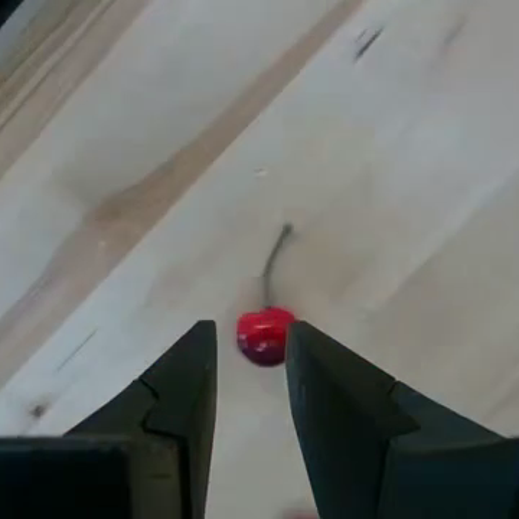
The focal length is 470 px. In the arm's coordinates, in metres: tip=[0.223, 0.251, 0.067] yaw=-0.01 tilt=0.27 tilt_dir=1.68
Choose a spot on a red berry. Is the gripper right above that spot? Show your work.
Red berry: pixel (263, 325)
Going straight down, the gripper lands at: (248, 288)
Offset right in the image ≈ 0.005 m
Offset up in the image ≈ -0.011 m
Image right, in the arm's axes = (cos(yaw), sin(yaw)) = (cos(-0.01), sin(-0.01)) = (1.000, -0.010)
Image up, in the arm's axes = (-sin(yaw), cos(yaw)) = (0.010, 1.000)
Move = offset right × image right + offset up × image up = 0.005 × (1.000, -0.010) + (-0.011) × (0.010, 1.000) = (0.005, -0.011) m
New position = tip + move = (0.223, 0.251) + (0.005, -0.011) = (0.228, 0.240) m
Distance to move = √(0.005² + (-0.011)²) = 0.012 m
Lined up (within 0.02 m)? 0.012 < 0.02, so yes
